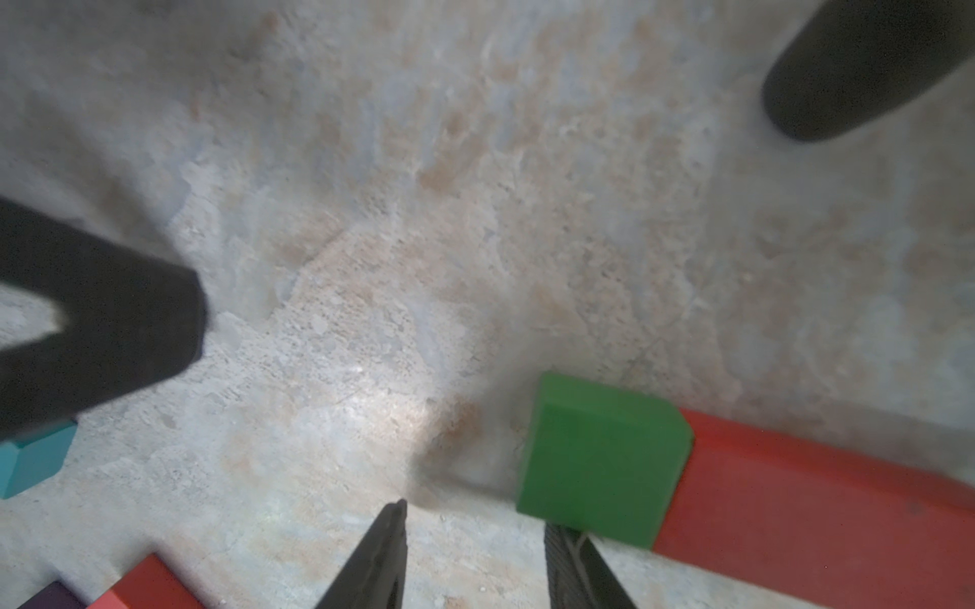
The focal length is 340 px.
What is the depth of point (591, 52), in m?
0.069
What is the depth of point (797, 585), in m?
0.073
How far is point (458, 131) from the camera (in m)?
0.078
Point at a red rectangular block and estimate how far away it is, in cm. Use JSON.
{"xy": [817, 506], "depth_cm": 6.8}
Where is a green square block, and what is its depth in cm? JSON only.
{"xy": [600, 459], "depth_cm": 7.3}
